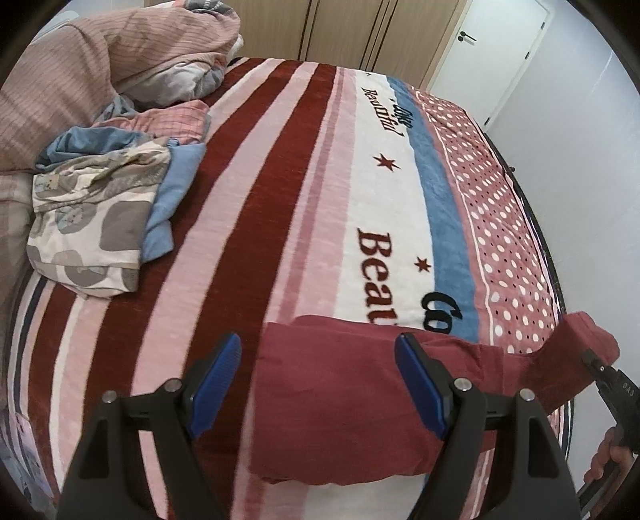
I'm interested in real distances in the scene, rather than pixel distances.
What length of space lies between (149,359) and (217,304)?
106 millimetres

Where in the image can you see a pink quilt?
[79,72]

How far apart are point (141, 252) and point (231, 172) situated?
198 mm

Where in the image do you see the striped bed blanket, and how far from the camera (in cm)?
(279, 200), 34.7 cm

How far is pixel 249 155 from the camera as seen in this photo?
388mm

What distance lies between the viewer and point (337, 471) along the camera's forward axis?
0.188m

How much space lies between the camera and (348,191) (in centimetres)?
37.7

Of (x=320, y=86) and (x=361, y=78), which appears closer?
(x=320, y=86)

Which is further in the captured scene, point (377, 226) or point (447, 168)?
point (447, 168)

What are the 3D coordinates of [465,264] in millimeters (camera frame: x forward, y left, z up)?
(351, -240, 8)

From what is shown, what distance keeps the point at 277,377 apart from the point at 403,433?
6.01 inches

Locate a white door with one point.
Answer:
(500, 52)

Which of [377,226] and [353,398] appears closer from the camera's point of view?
[353,398]

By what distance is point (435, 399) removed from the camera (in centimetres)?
6.9

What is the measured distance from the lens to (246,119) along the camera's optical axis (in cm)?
44.8

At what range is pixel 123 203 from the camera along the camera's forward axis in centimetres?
22.2

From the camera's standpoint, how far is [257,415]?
20.2 cm

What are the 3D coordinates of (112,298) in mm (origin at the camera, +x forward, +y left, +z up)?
(231, 264, -37)

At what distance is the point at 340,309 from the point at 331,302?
0.045ft

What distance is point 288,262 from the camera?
0.301 metres
